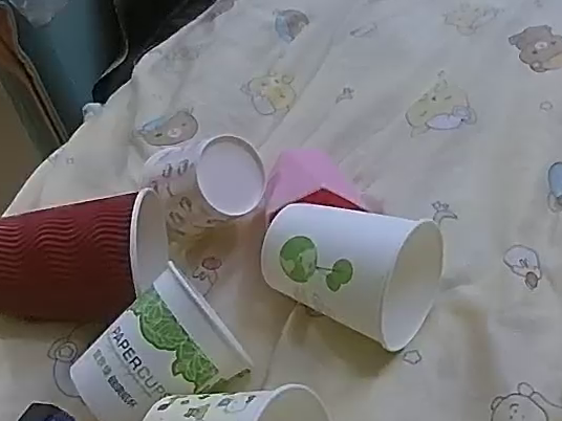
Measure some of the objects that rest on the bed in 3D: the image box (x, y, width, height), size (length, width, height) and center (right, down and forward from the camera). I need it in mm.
white paper cup: [261, 202, 183, 150]; [78, 61, 61]; [39, 36, 344] mm

